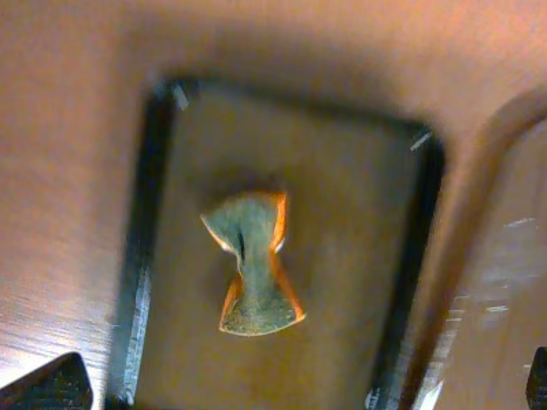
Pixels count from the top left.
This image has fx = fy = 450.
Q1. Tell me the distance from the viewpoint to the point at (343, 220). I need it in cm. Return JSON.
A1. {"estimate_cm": 27.5}

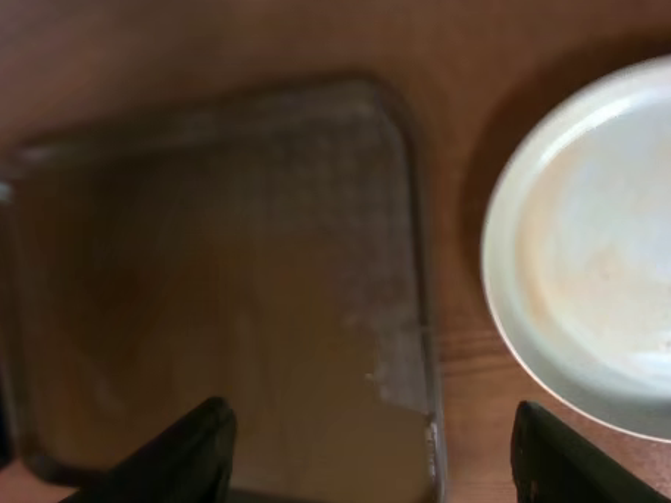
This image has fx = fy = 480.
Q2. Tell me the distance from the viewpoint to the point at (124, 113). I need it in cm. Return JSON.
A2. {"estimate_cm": 38.9}

